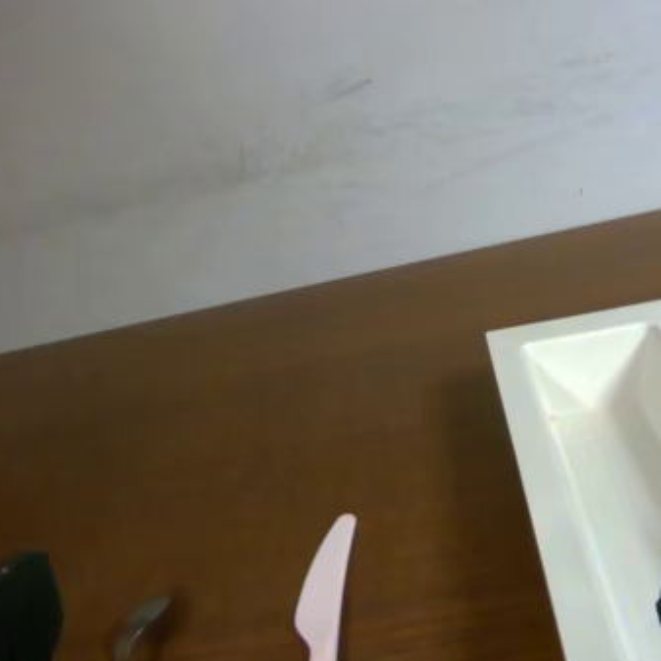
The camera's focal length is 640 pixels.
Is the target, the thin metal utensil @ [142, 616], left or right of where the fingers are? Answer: Confirmed: left.
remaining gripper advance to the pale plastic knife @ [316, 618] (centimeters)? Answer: Around 13.7 cm forward.
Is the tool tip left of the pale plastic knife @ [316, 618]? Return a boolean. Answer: False
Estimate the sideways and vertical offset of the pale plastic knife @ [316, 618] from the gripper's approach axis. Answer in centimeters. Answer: The gripper should go 2.2 cm left and 16.4 cm down.
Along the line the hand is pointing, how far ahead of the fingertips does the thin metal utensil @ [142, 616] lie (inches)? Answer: About 5.9 in along the axis.
